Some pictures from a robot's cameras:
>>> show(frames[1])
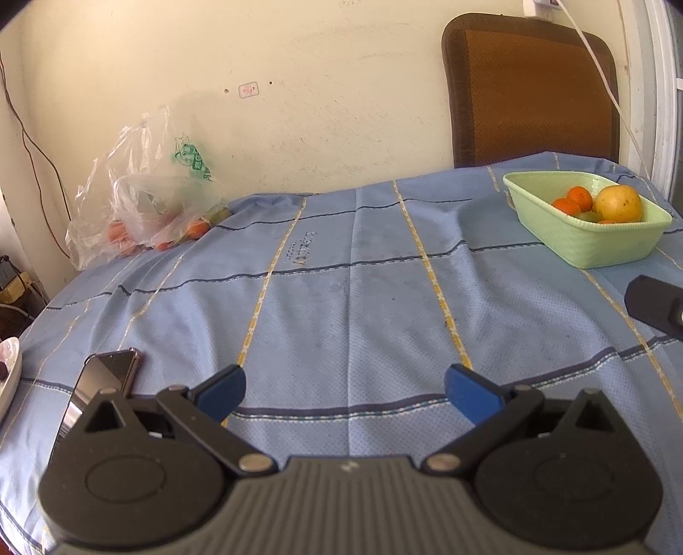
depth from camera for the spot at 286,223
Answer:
About 0.446 m.
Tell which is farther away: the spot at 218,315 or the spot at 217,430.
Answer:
The spot at 218,315.
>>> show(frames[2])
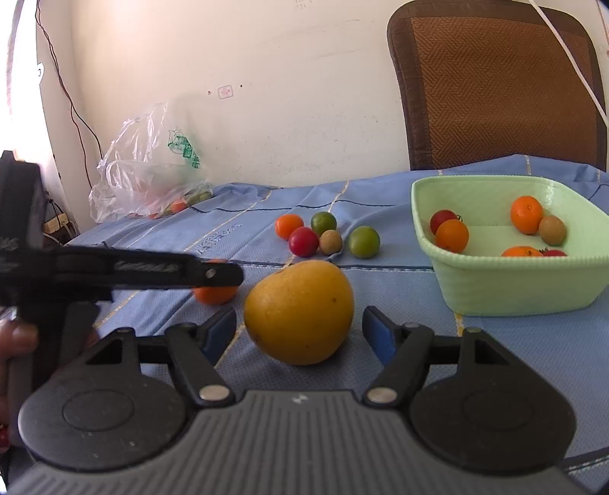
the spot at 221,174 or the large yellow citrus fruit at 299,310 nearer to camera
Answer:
The large yellow citrus fruit at 299,310.
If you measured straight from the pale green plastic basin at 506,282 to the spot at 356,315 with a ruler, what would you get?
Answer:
About 0.100 m.
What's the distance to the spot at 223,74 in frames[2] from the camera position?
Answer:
About 0.462 m.
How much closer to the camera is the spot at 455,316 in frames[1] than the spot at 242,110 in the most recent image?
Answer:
0.264 m.
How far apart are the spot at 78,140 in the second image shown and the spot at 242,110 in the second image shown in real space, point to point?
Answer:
About 0.609 m.
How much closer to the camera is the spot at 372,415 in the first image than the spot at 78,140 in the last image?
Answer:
0.480 m.
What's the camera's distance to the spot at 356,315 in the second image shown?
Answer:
About 0.184 m.
